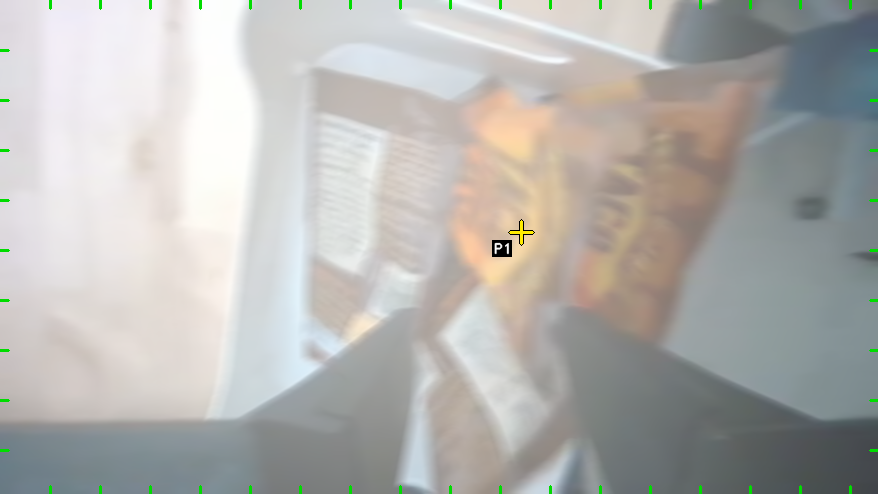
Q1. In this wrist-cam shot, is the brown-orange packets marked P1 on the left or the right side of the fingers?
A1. right

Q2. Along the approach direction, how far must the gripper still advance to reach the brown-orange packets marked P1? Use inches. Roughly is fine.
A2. approx. 1 inch

